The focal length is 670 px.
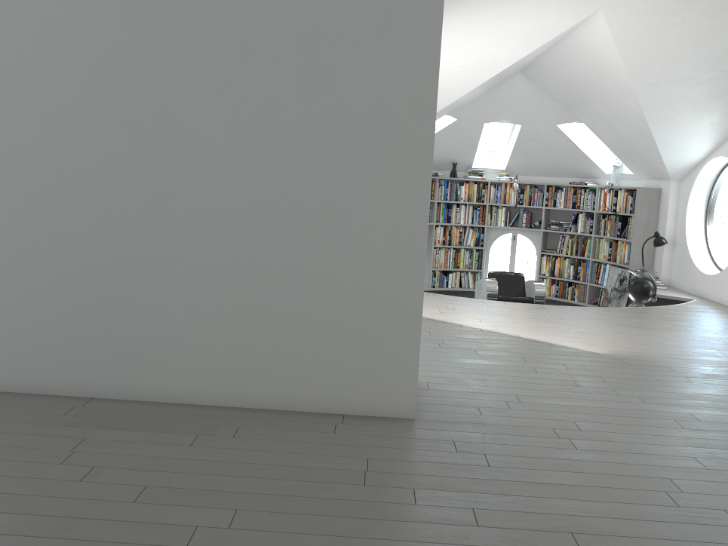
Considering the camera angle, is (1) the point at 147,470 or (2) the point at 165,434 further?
(2) the point at 165,434

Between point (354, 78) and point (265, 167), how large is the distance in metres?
0.62

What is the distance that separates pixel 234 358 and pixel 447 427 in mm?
1123

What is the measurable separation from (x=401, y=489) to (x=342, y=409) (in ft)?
2.78

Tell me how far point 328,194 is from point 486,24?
3791 mm

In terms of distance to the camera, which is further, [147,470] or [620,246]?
[620,246]

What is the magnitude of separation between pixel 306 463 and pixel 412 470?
442 millimetres

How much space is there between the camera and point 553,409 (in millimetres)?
3722

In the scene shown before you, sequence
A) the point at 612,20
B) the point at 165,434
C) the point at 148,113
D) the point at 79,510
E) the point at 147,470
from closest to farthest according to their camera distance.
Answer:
1. the point at 79,510
2. the point at 147,470
3. the point at 165,434
4. the point at 148,113
5. the point at 612,20

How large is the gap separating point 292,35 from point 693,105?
584cm

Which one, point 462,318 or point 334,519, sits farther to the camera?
point 462,318

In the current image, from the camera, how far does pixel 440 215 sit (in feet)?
37.1

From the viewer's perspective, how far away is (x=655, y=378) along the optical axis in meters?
4.49

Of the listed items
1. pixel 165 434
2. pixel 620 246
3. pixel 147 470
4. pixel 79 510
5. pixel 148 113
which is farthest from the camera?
pixel 620 246

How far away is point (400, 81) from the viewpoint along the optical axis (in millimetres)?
3218

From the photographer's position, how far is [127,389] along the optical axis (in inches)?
136

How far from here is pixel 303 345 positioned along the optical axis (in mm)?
3401

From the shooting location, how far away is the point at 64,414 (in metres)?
3.21

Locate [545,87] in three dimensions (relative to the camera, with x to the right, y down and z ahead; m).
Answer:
(2.51, -2.57, 9.21)

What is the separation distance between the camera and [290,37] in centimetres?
320

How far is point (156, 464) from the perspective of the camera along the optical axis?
8.96ft

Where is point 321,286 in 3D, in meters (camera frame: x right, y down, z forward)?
(-0.21, 0.07, 3.36)

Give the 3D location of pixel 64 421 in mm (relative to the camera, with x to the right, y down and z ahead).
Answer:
(-1390, 687, 3120)
